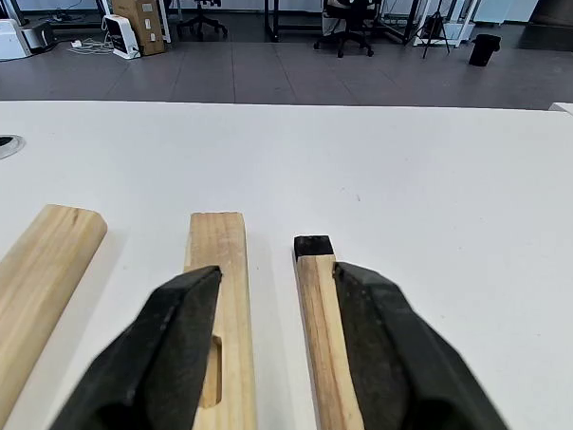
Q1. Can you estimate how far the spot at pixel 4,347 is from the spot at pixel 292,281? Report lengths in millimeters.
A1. 164 mm

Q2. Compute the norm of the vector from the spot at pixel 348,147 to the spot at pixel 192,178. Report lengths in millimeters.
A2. 183 mm

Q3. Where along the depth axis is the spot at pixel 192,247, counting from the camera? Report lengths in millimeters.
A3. 190 mm

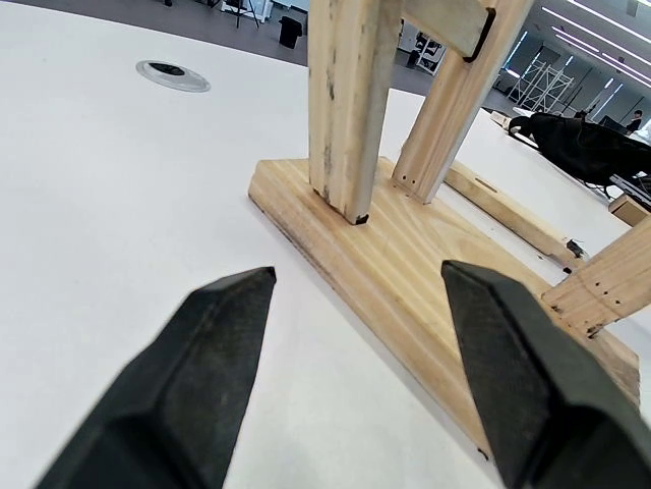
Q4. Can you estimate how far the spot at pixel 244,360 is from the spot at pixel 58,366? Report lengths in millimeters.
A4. 80 mm

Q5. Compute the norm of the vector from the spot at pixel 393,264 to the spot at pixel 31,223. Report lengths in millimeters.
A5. 172 mm

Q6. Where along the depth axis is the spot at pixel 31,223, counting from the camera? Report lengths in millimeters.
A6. 136 mm

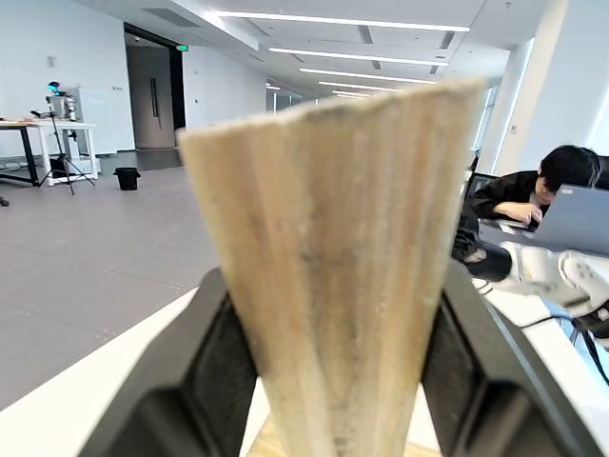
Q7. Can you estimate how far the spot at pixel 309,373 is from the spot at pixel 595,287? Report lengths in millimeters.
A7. 453 mm

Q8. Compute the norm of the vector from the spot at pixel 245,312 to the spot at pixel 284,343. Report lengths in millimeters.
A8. 11 mm

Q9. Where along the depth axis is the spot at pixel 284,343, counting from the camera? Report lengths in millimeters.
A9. 66 mm

